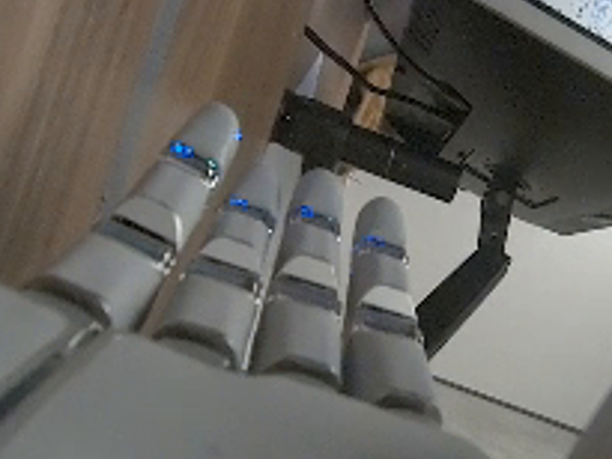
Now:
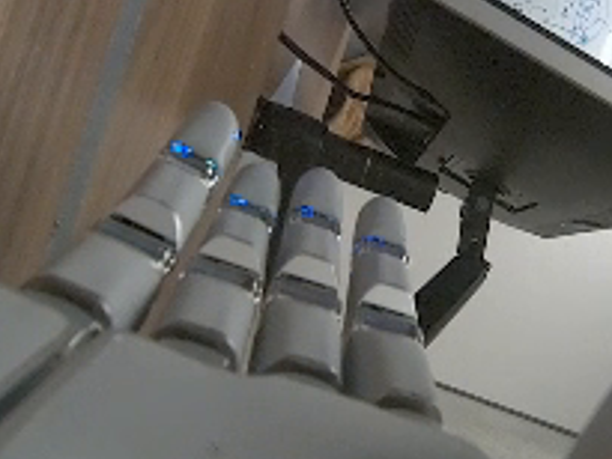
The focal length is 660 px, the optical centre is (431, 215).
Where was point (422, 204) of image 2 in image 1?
[446, 195]
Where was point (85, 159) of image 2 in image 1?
[129, 136]
